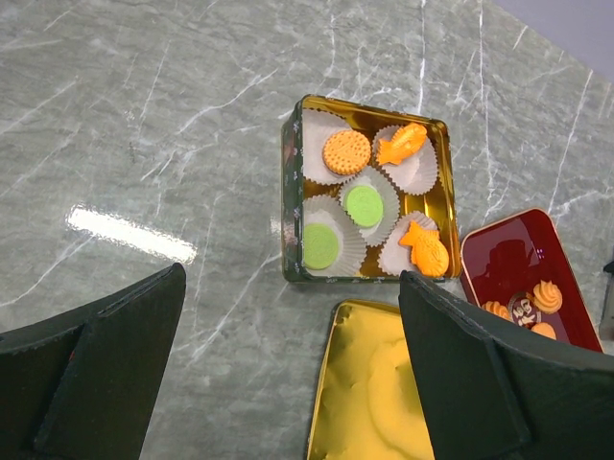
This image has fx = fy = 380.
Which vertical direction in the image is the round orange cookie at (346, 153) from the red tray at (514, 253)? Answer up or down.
Up

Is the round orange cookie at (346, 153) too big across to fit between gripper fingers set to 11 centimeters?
No

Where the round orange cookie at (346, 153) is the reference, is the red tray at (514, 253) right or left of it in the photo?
Right

